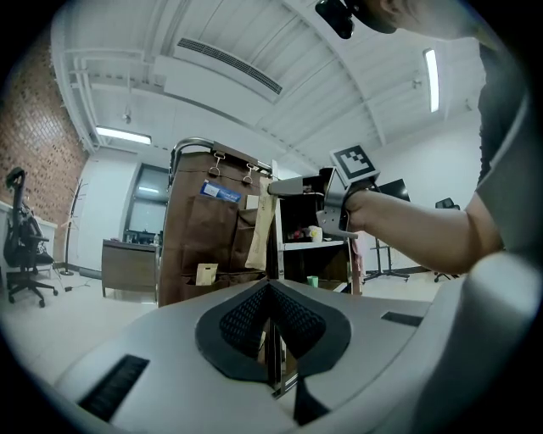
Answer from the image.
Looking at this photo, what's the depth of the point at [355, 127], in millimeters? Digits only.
2339
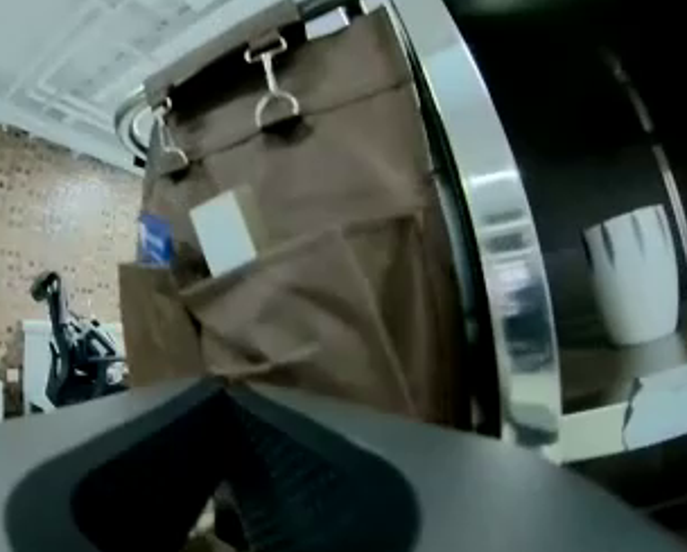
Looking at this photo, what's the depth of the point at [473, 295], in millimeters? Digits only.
176
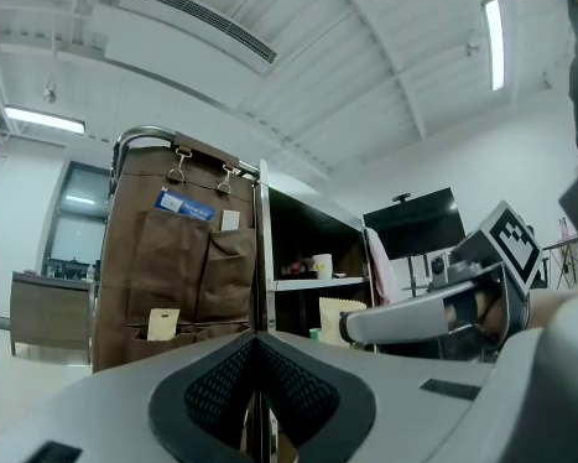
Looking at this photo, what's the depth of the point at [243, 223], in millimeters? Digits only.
407
